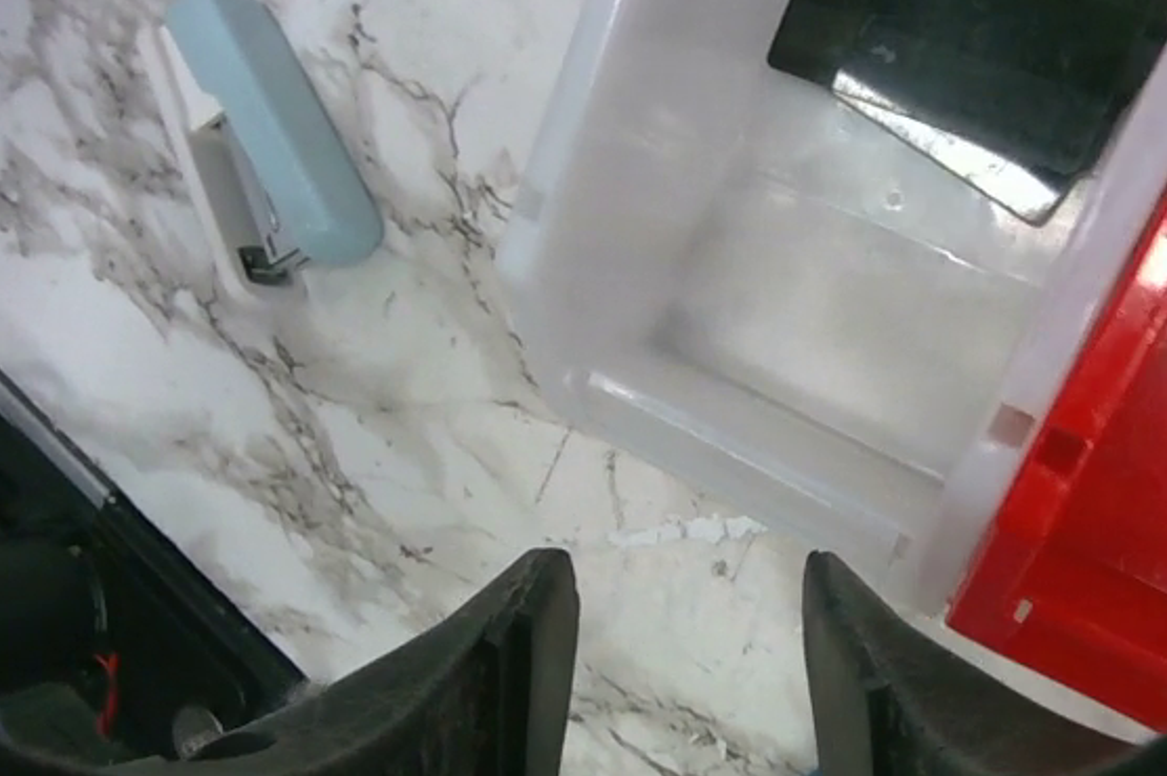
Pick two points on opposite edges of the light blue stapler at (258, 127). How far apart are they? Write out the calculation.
Physical size ≈ 5.0 cm
Edges: (177, 158), (320, 105)
Size in pixels = √((320 − 177)² + (158 − 105)²) = 153 px
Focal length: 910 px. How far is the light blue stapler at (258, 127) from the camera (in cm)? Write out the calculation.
Distance from the camera = focal length × physical size / size in pixels = 910 × 5.0 / 153 = 29.7 cm
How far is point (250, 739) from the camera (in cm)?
7.5
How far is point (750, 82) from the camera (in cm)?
25.4
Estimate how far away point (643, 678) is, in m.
0.293
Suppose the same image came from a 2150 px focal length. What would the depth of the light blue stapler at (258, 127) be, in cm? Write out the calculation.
Distance from the camera = focal length × physical size / size in pixels = 2150 × 5.0 / 153 = 70.3 cm
